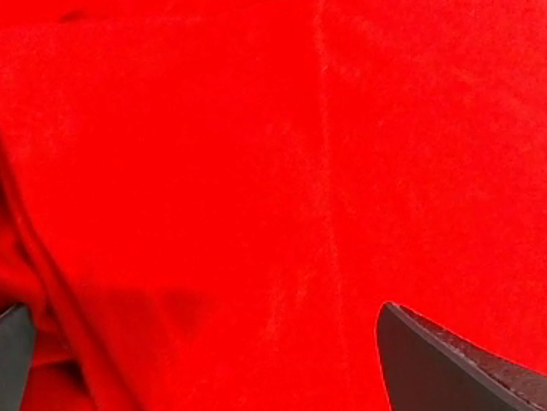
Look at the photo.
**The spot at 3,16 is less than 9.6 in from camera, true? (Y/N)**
Y

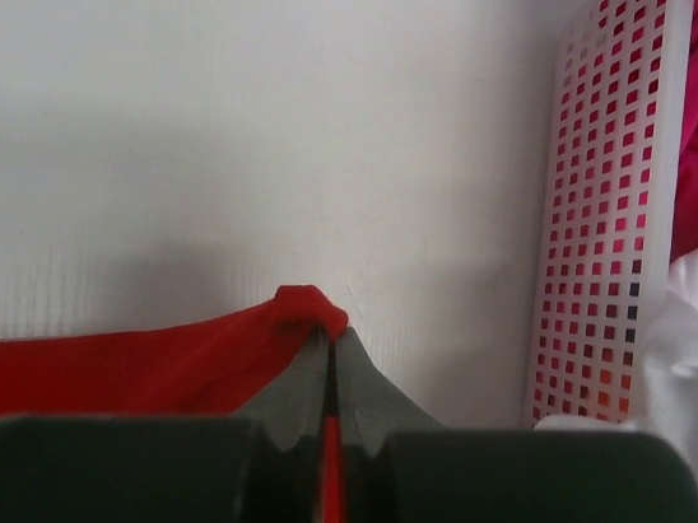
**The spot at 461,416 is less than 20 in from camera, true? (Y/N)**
Y

